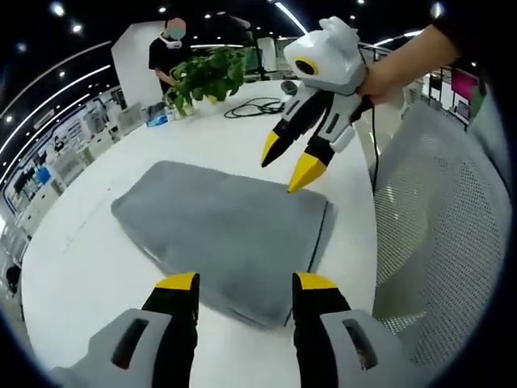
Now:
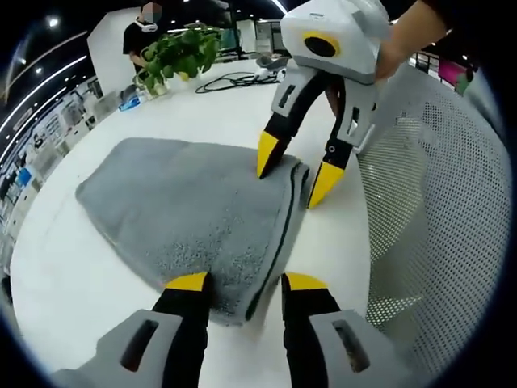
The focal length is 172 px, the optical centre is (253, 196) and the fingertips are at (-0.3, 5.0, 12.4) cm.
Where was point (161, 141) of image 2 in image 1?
[197, 168]
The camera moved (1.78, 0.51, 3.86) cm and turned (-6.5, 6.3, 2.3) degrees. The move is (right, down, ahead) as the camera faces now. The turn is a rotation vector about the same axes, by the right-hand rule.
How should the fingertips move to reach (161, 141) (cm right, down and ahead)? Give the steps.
Match in image 1: (197, 168)
Lens distortion: too large to triangulate
Depth ≈ 25.0 cm
Right of the camera ≈ -15.6 cm
Down from the camera ≈ -9.4 cm
From the fingertips = (right, down, depth) - fingertips = (-15.6, -9.4, 25.0) - (-0.3, 5.0, 12.4) = (-15.3, -14.4, 12.6) cm
If I closed now, would that point be between the fingertips? no
